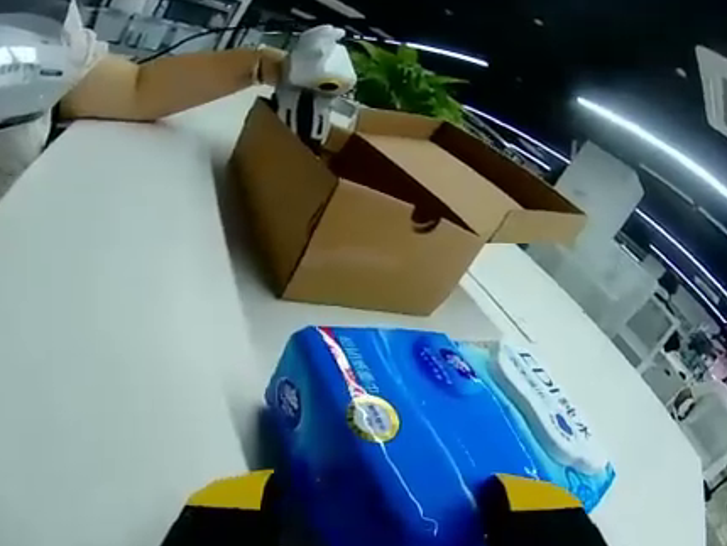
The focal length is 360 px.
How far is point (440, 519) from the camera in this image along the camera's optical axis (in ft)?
0.28

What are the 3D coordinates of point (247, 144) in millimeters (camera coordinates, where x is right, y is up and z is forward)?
(-132, 151, 378)

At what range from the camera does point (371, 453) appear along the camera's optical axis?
9.9 cm

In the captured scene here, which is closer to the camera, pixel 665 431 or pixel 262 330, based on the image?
pixel 262 330

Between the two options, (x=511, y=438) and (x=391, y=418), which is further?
(x=511, y=438)

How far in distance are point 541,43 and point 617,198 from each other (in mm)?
2647

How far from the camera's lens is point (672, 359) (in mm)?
1842

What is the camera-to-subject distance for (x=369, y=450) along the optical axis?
10.0 cm

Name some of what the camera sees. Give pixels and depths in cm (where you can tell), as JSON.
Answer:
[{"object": "green plant", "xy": [393, 75], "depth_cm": 80.9}, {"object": "lighter blue-and-white pack", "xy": [553, 421], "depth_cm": 16.4}, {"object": "cardboard box", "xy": [342, 235], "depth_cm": 22.6}, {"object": "white table", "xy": [71, 413]}]

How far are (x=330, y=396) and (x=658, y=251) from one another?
228.57 inches

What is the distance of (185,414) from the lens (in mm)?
133

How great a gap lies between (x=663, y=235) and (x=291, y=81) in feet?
18.73

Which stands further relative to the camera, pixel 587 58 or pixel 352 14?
pixel 352 14

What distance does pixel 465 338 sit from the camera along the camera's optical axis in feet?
1.10

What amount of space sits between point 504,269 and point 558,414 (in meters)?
0.56

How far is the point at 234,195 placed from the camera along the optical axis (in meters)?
0.35

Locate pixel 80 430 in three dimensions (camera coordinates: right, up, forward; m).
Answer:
(-0.114, -0.057, 0.097)

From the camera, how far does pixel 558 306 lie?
2.361 ft
